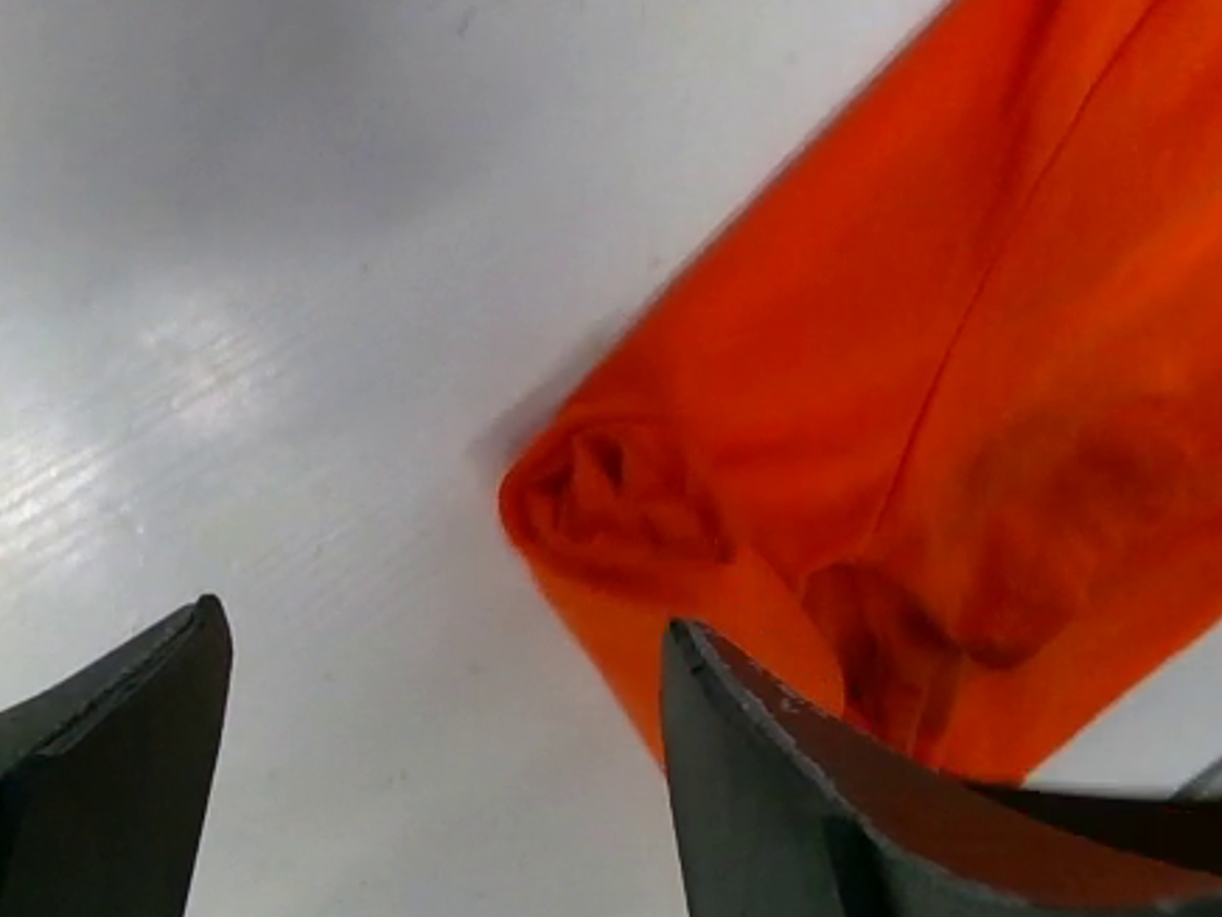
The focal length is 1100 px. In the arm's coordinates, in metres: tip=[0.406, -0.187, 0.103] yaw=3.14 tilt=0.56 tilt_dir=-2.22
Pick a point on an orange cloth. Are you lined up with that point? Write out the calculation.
Orange cloth: at (1024, 374)
Where the gripper would land: (310, 418)
Gap right in the picture ≈ 0.181 m
Gap up in the picture ≈ -0.009 m (measured in the arm's xy plane; from this camera angle, the point appears above the landing spot)
Picture right, in the arm's axes = (cos(yaw), sin(yaw)) = (cos(3.14), sin(3.14)) = (-1.000, 0.002)
Picture up, in the arm's axes = (-sin(yaw), cos(yaw)) = (-0.002, -1.000)
Move = gap right × picture right + gap up × picture up = 0.181 × (-1.000, 0.002) + (-0.009) × (-0.002, -1.000) = (-0.181, 0.009) m
Goal = tip + move = (0.406, -0.187) + (-0.181, 0.009) = (0.225, -0.178) m
Distance to move = √((-0.181)² + 0.009²) = 0.181 m
Lined up (within 0.02 m)? 0.181 ≥ 0.02, so no
